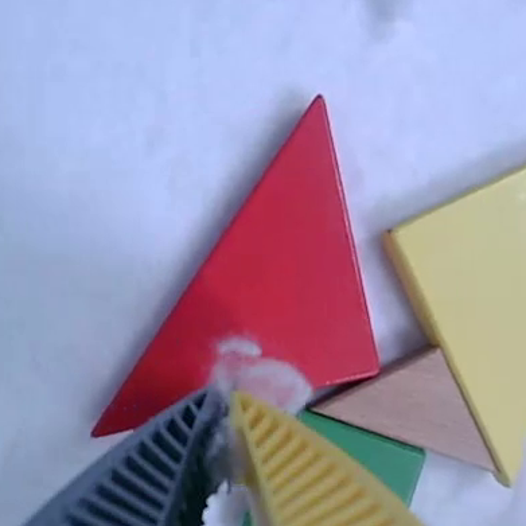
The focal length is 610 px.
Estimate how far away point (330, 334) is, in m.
0.140
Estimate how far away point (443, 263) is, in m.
0.142
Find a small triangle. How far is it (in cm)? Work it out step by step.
Pixel: (410, 405)
Edges: (403, 441), (436, 347)
Apparent span = sqrt((436 - 403)^2 + (441 - 347)^2) = 100 px
Physical span ≈ 2.3 cm
Distance = focal length * physical span / apparent span = 610 * 2.3 / 100 = 14.0 cm
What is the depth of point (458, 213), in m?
0.142
